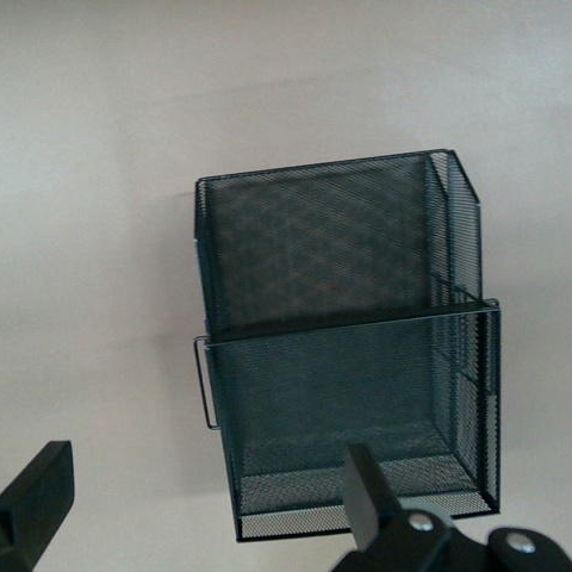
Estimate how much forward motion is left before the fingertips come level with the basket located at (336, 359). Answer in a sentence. To be level with the basket located at (336, 359), the gripper must still advance 37.2 cm.
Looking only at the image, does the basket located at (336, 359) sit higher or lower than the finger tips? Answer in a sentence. In the image, the basket located at (336, 359) appears higher than the finger tips.
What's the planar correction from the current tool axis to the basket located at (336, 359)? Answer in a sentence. The alignment correction needed for the basket located at (336, 359) in the end effector's frame is 12.4 cm to the right and 6.8 cm down.
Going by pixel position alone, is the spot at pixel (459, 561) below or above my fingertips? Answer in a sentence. In the frame, the spot at pixel (459, 561) is below the fingertips.
